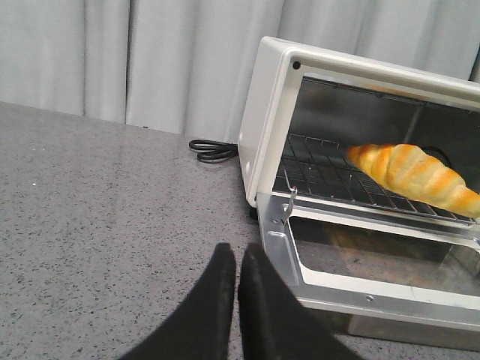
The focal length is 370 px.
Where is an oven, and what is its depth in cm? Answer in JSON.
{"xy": [387, 262], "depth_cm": 42.7}
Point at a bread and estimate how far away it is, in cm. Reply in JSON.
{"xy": [407, 172], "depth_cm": 40.4}
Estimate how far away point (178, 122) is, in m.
0.690
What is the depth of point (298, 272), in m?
0.311
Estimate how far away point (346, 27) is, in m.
0.663
